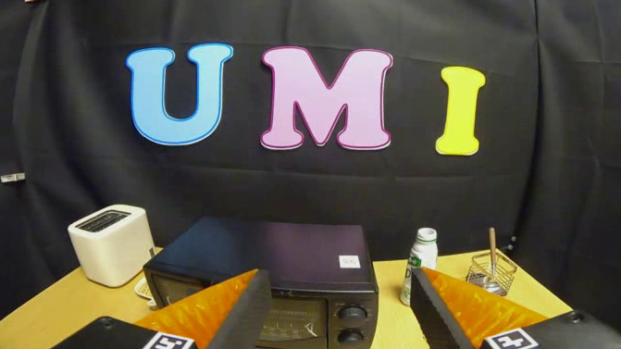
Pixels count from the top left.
What's the spatial distance between the white toaster near <112, 243> and the oven near <281, 297> (cm)?

It comes to 43.7 cm.

So how much further back is the bottle near <422, 261> than the oven near <281, 297>, then (cm)?

The gap is 16.5 cm.

the depth at the surface at <329, 130> (cm)?

Depth: 81.6 cm.

Depth reading at the surface at <217, 346> (cm)?

About 8.1 cm from the camera.

